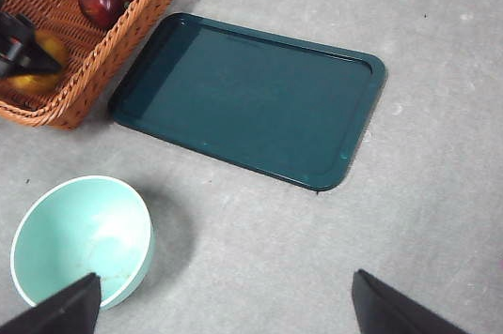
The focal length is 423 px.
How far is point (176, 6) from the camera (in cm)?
52.8
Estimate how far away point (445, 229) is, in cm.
35.6
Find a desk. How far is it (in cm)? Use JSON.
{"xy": [294, 269], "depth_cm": 36.3}
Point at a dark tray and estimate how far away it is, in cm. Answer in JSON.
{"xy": [247, 96], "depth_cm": 44.6}
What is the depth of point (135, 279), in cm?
33.4
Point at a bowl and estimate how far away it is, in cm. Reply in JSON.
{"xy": [83, 237], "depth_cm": 40.8}
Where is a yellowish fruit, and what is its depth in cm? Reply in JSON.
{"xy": [52, 46], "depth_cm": 46.9}
